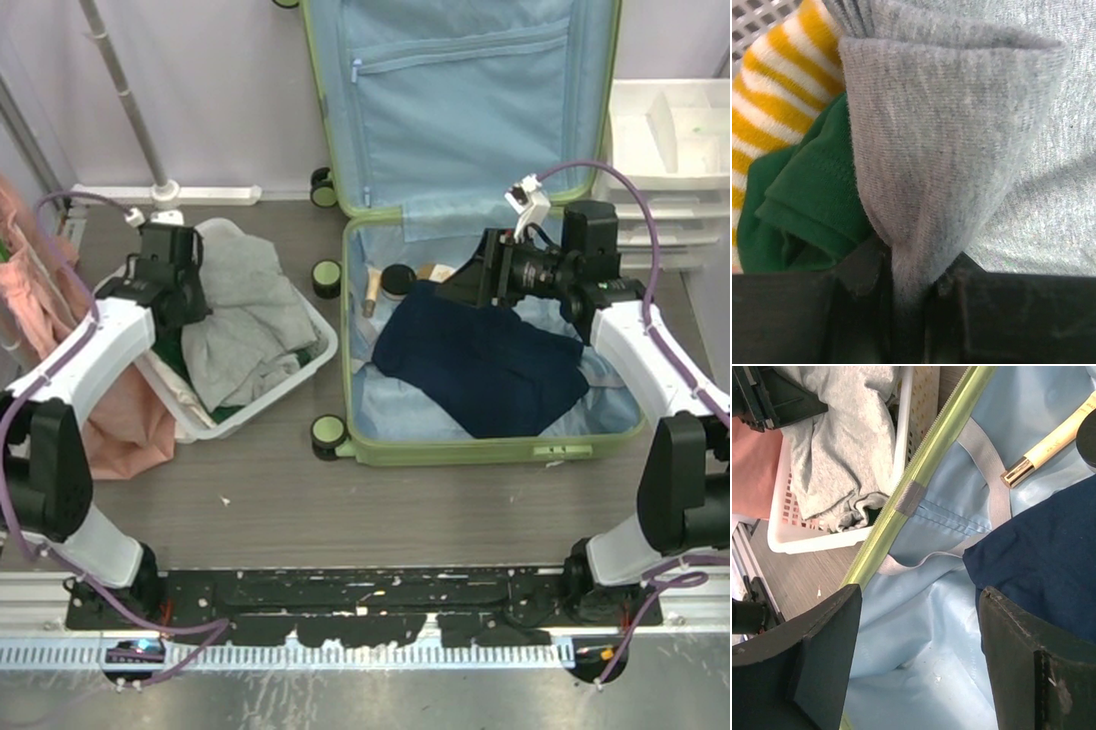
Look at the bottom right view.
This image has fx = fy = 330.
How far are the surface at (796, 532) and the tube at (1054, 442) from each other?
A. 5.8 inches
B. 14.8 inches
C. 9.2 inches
B
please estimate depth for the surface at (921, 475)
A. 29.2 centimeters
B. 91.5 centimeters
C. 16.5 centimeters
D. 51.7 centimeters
A
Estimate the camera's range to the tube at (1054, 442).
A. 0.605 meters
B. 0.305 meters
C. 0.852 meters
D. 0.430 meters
B
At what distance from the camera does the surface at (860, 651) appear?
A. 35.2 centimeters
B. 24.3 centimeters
A
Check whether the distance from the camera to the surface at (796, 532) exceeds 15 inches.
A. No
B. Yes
B
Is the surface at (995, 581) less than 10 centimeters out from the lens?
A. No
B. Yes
A
